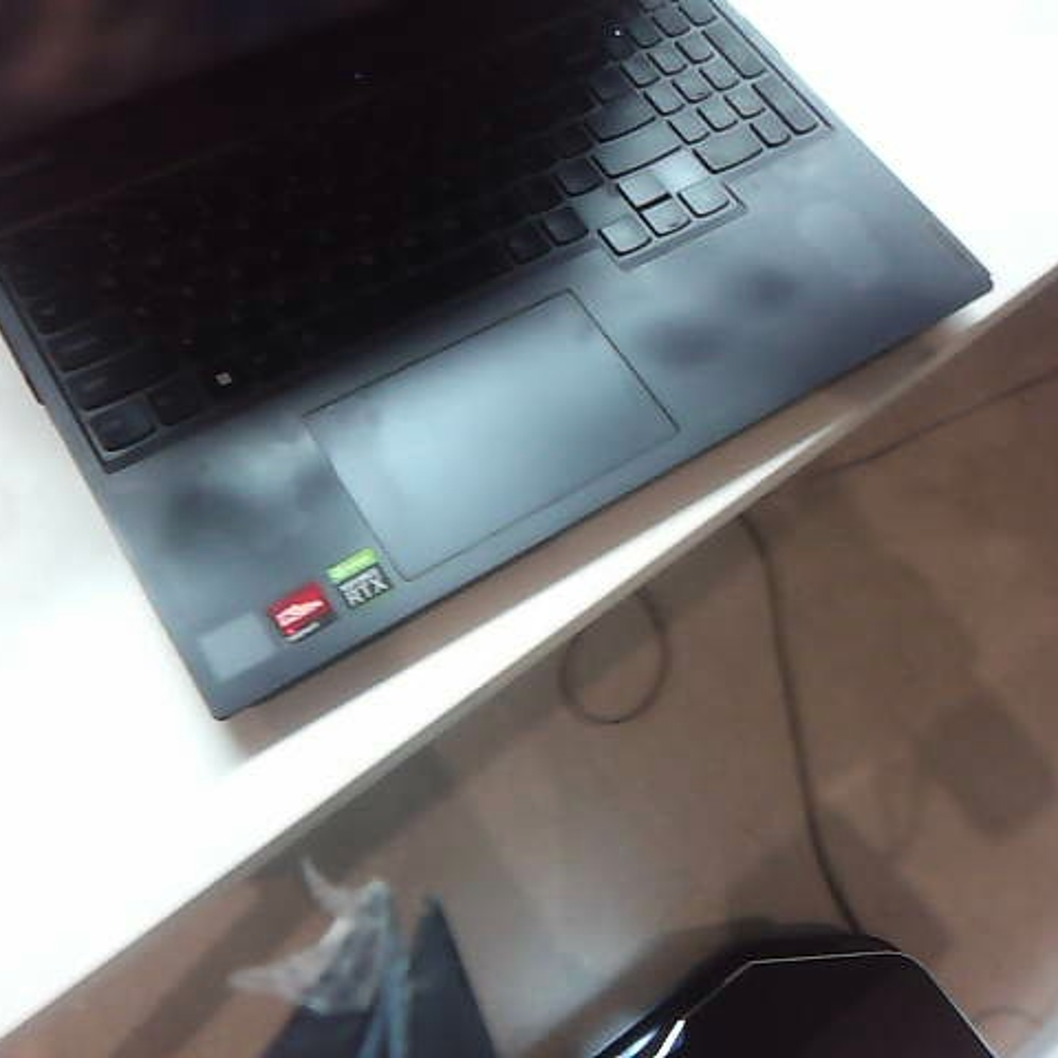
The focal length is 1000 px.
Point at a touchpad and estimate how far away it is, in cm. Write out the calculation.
Location: (490, 430)
Edges: (355, 501), (619, 355)
Apparent size = sqrt((619 - 355)^2 + (501 - 355)^2) = 302 px
Physical size ≈ 11.9 cm
Distance = focal length * physical size / apparent size = 1000 * 11.9 / 302 = 39.4 cm
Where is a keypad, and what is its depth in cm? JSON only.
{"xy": [688, 111], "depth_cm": 44.8}
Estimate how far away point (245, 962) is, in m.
0.996
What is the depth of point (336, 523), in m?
0.351
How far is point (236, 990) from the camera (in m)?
0.984
